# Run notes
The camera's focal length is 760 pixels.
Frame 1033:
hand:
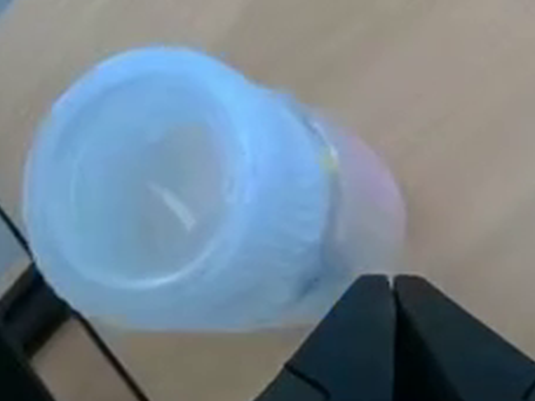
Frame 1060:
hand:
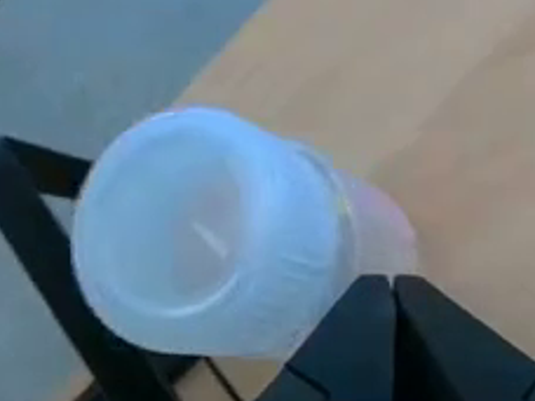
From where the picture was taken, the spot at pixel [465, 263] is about 139 millimetres away.
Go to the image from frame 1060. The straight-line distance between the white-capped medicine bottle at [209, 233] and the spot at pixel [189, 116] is 17 millimetres.
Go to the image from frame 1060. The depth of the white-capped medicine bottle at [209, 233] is 105 millimetres.
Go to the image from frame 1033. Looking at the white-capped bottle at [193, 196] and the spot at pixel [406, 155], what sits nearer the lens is the white-capped bottle at [193, 196].
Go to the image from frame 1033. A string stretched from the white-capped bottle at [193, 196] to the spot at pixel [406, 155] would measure 48 millimetres.
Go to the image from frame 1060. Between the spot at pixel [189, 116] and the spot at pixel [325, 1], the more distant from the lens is the spot at pixel [325, 1].
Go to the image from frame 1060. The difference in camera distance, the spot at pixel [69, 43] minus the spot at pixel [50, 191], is 1367 millimetres.
